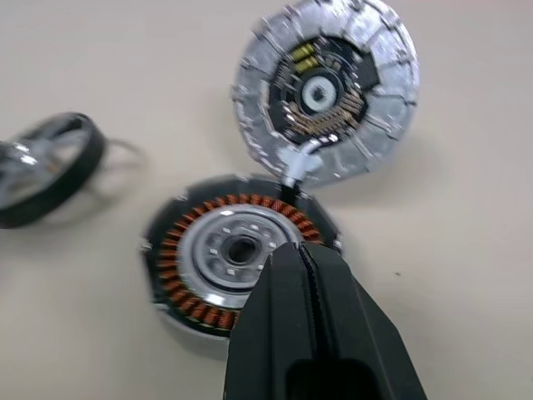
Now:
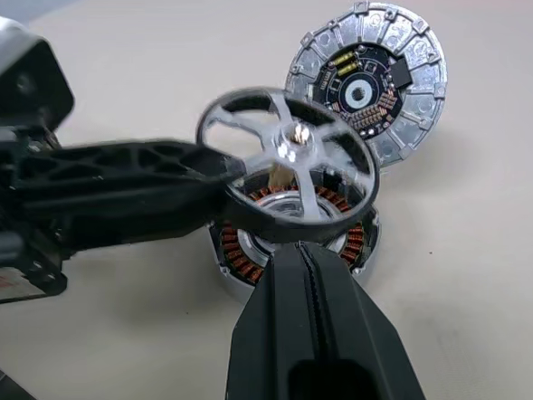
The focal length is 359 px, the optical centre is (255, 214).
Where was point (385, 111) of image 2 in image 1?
[349, 115]
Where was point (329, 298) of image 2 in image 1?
on the gripper
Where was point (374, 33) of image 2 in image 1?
[337, 24]
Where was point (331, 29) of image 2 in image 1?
[288, 16]
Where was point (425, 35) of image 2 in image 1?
[396, 29]
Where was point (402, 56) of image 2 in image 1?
[368, 52]
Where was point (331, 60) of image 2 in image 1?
[288, 53]
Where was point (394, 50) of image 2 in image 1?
[360, 44]
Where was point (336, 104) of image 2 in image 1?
[294, 105]
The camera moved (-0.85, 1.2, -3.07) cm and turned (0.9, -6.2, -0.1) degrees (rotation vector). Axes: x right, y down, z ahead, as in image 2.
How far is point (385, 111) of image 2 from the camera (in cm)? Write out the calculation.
In image 1: (349, 115)
Lens distortion: small
Corrected for the turn = (349, 115) rotated by (-0.9, 6.2, 0.1) degrees = (392, 118)
Disparity in x = 392 - 385 = 7 px, too small to triangulate
Depth ≈ 19.6 cm
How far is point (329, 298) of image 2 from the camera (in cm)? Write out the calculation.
In image 1: it moves with the camera, so can't triangulate
Depth ≈ 6.8 cm
